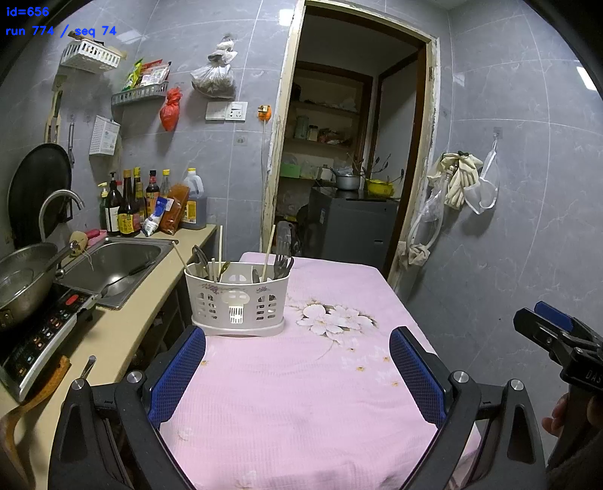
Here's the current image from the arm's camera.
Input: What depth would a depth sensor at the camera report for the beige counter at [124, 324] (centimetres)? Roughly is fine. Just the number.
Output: 36
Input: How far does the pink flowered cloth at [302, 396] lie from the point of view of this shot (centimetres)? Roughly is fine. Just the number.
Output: 31
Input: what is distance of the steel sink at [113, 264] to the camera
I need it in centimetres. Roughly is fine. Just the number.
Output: 69
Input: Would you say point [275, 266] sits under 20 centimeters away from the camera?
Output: No.
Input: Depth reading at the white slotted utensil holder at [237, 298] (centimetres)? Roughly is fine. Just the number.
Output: 38
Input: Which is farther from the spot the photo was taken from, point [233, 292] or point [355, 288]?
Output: point [355, 288]
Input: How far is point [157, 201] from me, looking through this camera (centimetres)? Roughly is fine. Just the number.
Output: 83
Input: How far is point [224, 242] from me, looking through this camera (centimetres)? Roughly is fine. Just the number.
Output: 102
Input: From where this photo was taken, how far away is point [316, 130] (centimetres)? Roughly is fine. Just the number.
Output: 198
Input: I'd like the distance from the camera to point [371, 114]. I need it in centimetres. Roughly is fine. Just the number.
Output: 181
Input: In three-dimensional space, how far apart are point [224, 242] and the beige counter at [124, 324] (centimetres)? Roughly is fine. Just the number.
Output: 70
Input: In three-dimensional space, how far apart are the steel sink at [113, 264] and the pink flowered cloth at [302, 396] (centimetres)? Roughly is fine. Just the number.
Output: 84
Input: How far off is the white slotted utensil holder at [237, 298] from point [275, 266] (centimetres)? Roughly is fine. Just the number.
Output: 9
